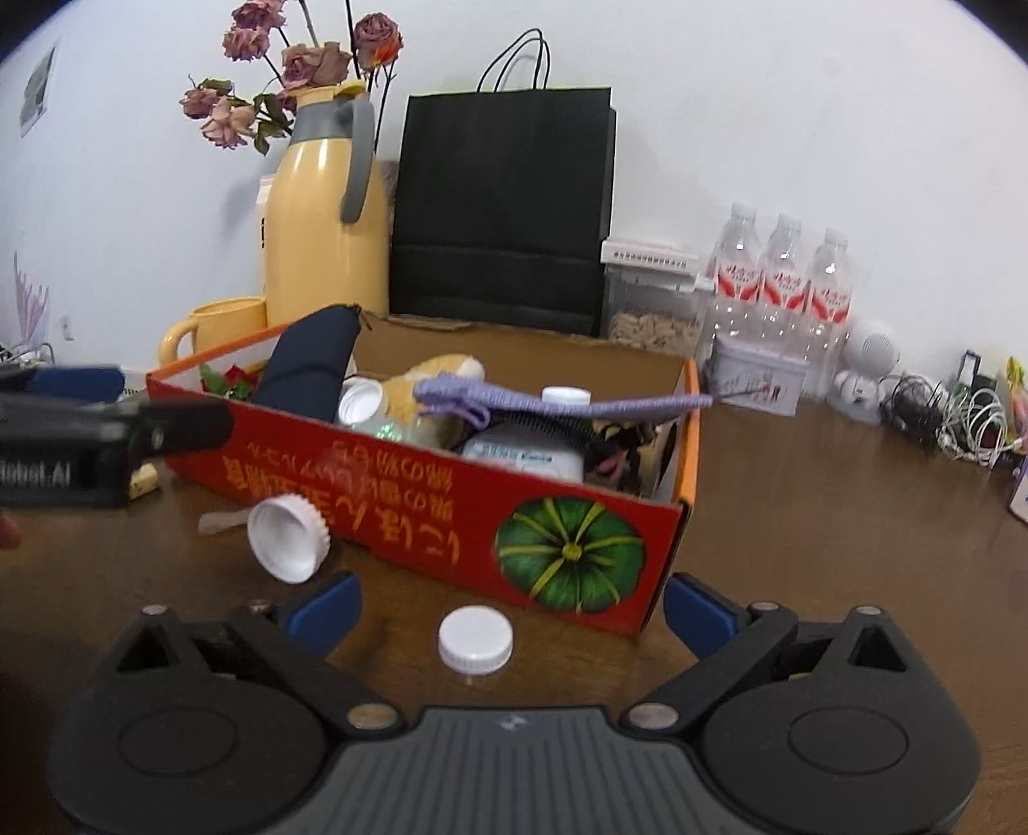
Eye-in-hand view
**Question:** After rotating the frame by 180°, which direction from the small white cap located at (287, 532), left or right, would you look to find the white round bottle cap located at (476, 636)?
**Answer:** left

**Question:** If the small white cap located at (287, 532)'s image x-coordinate (increasing rightward) were mistakenly reported using the white round bottle cap located at (476, 636)'s, would the value be too large or too small?
**Answer:** too large

